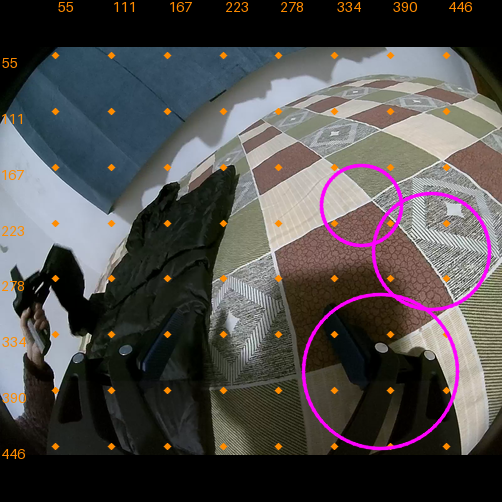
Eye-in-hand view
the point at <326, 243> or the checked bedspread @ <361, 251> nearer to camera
The checked bedspread @ <361, 251>.
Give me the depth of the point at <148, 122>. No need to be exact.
19 inches.
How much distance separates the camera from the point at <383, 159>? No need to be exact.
6 inches.
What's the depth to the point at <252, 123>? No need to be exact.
25 inches.
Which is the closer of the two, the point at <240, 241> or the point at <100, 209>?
The point at <240, 241>.
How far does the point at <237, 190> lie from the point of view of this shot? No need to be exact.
12 inches.
